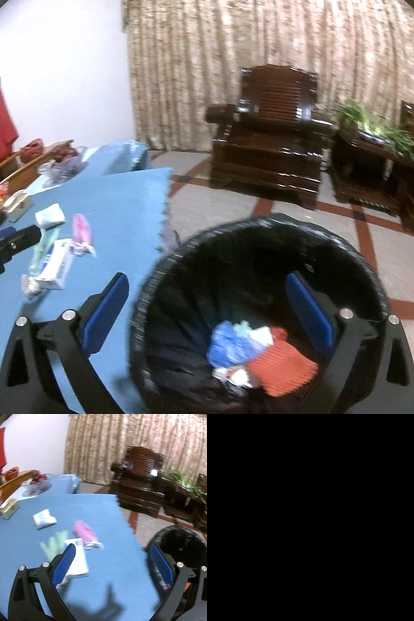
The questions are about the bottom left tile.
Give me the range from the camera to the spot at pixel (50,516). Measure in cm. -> 36.1 centimetres.
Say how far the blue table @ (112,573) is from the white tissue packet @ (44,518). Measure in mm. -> 289 millimetres.
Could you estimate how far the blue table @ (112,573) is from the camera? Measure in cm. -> 21.5 centimetres.
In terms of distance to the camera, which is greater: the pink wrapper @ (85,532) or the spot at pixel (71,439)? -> The spot at pixel (71,439).
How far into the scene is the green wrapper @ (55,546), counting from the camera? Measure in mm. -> 243 millimetres.
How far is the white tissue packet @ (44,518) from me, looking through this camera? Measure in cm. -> 31.1 centimetres.
